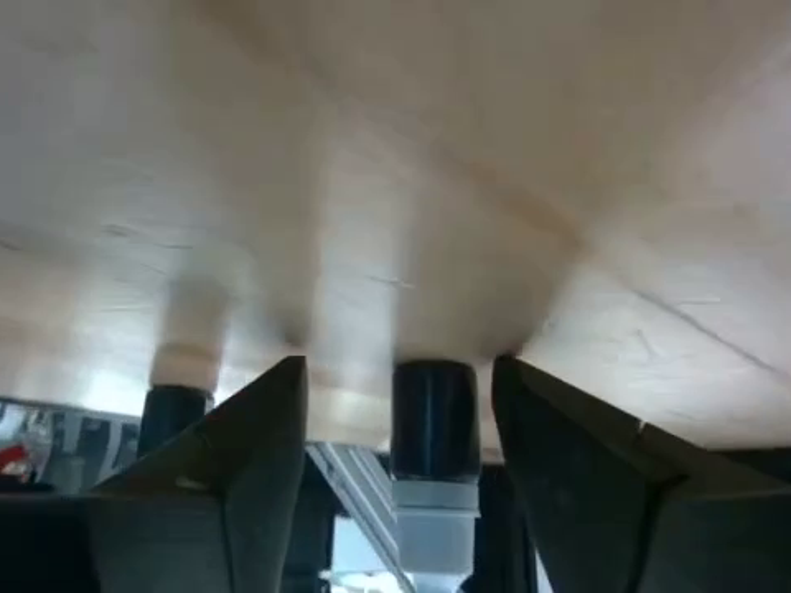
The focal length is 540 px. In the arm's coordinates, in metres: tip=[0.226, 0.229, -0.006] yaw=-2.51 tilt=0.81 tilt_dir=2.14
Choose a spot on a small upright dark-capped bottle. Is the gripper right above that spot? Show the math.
Small upright dark-capped bottle: pixel (430, 432)
Spot straight below the gripper: (413, 386)
Offset right in the picture ≈ 0.004 m
Offset up in the picture ≈ -0.003 m
Picture right, in the arm's axes = (cos(yaw), sin(yaw)) = (cos(-2.51), sin(-2.51)) = (-0.807, -0.590)
Picture up, in the arm's axes = (-sin(yaw), cos(yaw)) = (0.590, -0.807)
Move = offset right × picture right + offset up × picture up = 0.004 × (-0.807, -0.590) + (-0.003) × (0.590, -0.807) = (-0.005, 0.000) m
New position = tip + move = (0.226, 0.229) + (-0.005, 0.000) = (0.221, 0.229) m
Length of the move = √((-0.005)² + 0.000²) = 0.005 m
Lined up (within 0.02 m)? 0.005 < 0.02, so yes
